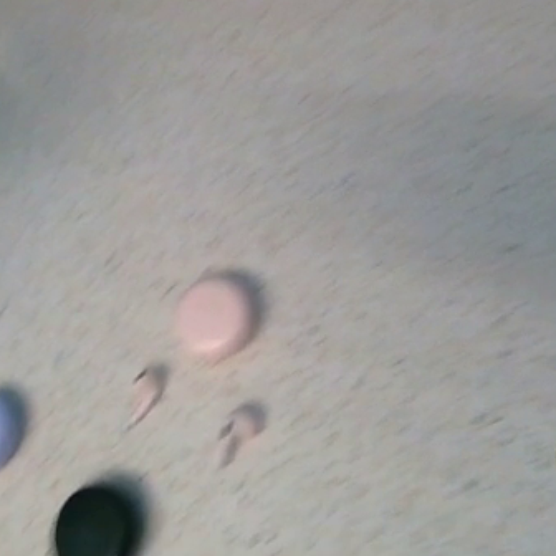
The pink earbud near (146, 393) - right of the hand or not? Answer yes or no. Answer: No
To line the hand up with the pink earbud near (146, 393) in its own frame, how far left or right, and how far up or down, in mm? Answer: 56 mm to the left; 201 mm down
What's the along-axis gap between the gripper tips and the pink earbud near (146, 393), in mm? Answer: 216 mm
